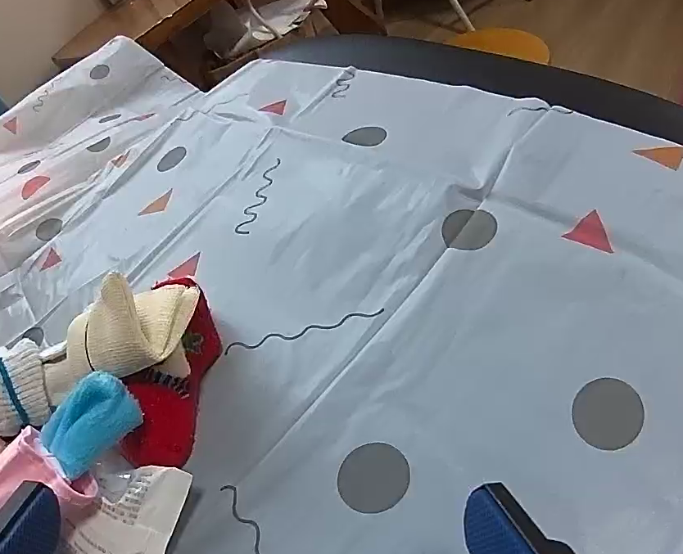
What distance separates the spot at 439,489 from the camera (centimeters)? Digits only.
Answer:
18.4
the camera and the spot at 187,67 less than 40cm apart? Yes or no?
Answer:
No.
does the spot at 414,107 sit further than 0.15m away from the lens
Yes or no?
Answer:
Yes.
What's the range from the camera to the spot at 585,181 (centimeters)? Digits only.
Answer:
25.4
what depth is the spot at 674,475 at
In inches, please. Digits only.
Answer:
6.0
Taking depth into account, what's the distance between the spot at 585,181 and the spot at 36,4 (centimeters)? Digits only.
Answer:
127.9
